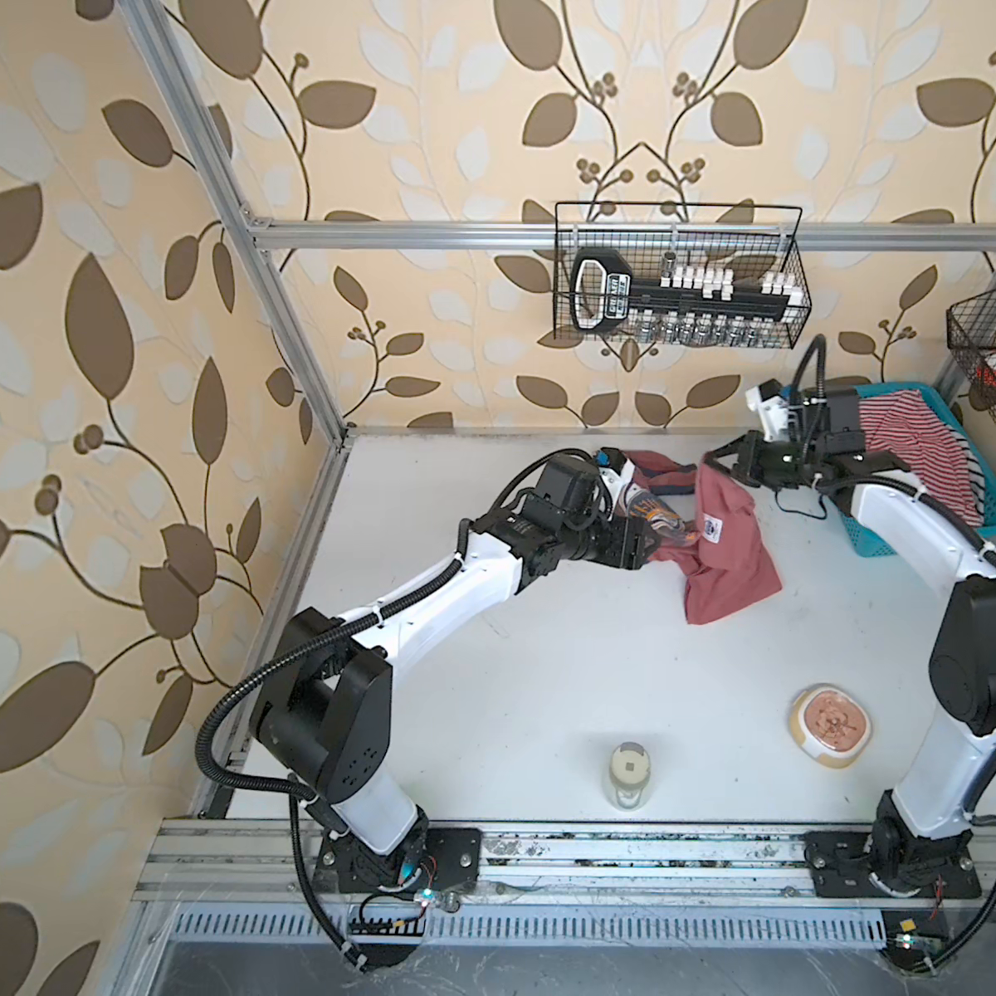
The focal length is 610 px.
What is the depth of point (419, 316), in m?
1.065
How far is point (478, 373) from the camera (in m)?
1.158
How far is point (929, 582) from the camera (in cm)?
56.7
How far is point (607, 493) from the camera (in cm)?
74.1
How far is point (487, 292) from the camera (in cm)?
102.7
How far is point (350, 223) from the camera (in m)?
0.938
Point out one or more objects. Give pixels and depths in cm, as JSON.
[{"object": "beige round container pink lid", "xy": [831, 725], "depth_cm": 84.0}, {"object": "small clear jar", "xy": [628, 778], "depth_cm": 72.5}]
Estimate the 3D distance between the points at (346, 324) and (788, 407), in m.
0.765
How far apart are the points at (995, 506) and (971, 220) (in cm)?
45.1
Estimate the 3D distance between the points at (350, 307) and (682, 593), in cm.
74.1
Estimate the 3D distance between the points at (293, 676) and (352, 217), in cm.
74.2
